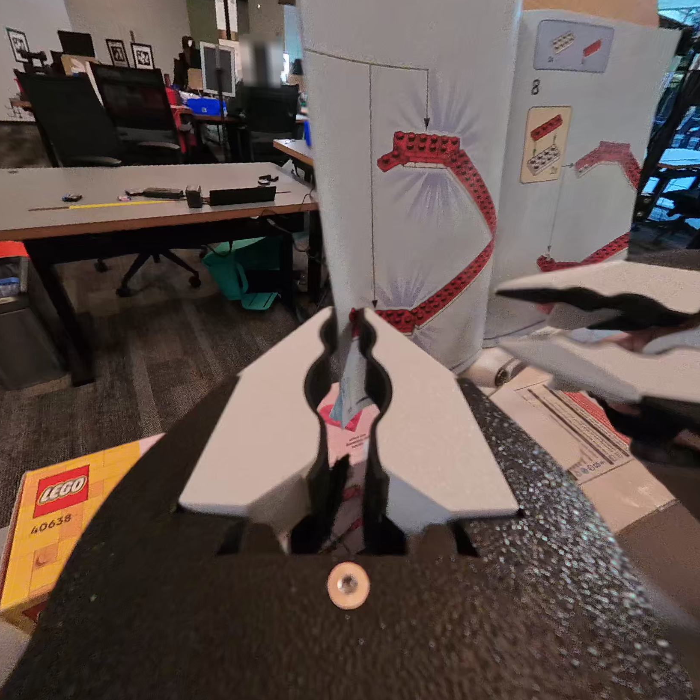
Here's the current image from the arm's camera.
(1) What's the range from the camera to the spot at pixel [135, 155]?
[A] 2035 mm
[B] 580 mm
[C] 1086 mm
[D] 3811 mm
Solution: A
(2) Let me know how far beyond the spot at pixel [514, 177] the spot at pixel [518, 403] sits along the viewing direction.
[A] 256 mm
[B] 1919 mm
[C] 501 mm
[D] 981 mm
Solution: A
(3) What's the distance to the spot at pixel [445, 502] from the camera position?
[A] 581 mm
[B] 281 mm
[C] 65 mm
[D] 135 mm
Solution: C
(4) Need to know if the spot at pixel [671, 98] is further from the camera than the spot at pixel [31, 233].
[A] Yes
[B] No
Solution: B
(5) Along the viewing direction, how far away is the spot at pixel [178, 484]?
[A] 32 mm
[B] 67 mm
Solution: B
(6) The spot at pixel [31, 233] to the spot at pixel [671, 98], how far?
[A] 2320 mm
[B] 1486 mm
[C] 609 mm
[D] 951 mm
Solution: B
